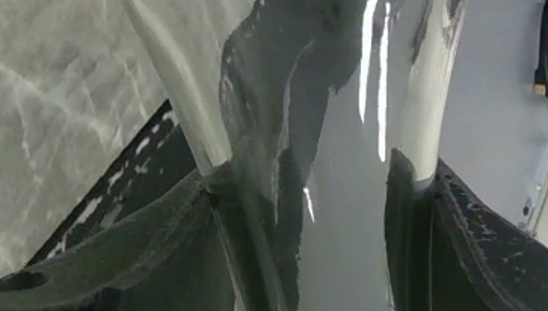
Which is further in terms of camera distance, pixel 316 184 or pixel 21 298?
pixel 316 184

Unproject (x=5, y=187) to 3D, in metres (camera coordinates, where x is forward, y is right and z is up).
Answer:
(0.292, -0.111, -0.012)

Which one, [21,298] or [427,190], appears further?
[427,190]

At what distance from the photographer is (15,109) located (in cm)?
28.9

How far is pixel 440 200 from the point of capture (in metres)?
0.107

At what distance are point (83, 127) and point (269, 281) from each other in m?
0.219

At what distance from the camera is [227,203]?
0.381ft

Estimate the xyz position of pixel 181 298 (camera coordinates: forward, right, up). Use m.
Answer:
(0.088, -0.011, -0.018)

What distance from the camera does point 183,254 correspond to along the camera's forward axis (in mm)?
90

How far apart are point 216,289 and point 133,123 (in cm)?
23.6

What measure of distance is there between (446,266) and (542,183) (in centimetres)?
83.2

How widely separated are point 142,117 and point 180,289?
0.851ft

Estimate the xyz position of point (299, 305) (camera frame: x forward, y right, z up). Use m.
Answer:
(0.115, 0.005, -0.025)

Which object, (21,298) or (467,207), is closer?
(21,298)

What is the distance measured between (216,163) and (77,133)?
0.694 feet

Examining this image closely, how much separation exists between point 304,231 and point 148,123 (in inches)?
9.46

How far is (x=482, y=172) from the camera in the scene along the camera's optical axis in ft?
2.238

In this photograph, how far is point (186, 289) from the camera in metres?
0.090

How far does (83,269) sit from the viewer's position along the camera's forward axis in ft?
0.274

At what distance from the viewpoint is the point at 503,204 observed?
744 mm

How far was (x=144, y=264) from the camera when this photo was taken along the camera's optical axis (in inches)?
3.31
